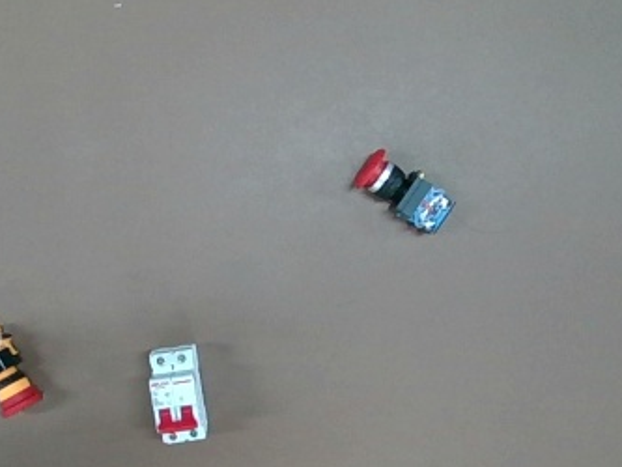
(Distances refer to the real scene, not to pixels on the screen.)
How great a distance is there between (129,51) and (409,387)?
37.4 cm

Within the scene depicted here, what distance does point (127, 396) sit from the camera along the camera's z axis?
61.4cm

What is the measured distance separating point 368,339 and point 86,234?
0.26 meters

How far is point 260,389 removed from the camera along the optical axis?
2.048 feet

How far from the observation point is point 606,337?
25.49 inches

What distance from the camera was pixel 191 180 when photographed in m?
0.62

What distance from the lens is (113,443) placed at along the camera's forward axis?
0.61m

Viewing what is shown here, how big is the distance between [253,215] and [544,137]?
25.5 centimetres

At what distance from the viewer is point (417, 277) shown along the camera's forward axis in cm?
63.3

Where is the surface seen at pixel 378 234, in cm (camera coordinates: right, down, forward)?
(5.6, 0.2, 63.0)

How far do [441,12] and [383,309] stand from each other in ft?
0.83

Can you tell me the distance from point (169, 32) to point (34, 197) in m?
0.18

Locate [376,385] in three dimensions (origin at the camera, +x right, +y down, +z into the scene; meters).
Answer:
(0.057, 0.134, 0.632)

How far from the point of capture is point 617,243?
2.121 ft

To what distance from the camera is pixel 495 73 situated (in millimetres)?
636

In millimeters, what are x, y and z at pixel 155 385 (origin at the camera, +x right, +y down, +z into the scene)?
(-124, 121, 559)

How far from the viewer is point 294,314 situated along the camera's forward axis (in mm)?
625

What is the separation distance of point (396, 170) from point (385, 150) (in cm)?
3.4
